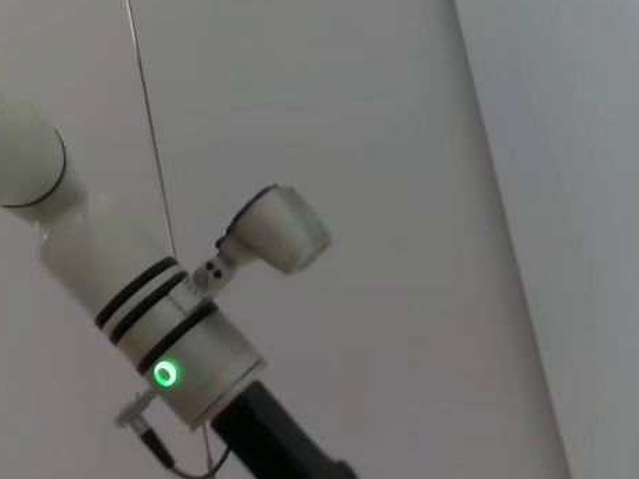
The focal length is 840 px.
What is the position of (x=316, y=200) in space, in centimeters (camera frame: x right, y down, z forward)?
(-0.3, -4.2, 88.4)

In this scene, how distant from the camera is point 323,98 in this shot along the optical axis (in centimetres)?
89.6

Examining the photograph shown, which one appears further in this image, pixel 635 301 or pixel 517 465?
pixel 517 465

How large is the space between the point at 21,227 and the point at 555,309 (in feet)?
1.748

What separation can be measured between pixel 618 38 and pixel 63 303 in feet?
1.820

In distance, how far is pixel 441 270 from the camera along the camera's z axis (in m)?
0.908

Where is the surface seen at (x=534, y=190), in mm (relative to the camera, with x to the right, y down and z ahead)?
(218, -50, 851)

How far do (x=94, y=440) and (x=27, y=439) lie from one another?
0.061 m

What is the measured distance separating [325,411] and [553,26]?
43.7 cm

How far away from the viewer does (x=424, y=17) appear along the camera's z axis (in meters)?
0.930

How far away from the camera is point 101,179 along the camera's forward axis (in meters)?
0.834

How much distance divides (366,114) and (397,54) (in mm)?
76

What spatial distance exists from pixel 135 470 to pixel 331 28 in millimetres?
496

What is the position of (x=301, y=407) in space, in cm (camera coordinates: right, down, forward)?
(-1.8, 17.2, 85.9)

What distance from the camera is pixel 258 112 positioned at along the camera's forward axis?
878 mm

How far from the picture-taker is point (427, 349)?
896mm

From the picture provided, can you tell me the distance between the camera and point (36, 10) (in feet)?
2.735

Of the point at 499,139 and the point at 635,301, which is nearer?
the point at 635,301

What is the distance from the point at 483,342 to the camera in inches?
35.82

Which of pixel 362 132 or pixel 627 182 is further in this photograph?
pixel 362 132

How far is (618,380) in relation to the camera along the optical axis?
0.774m
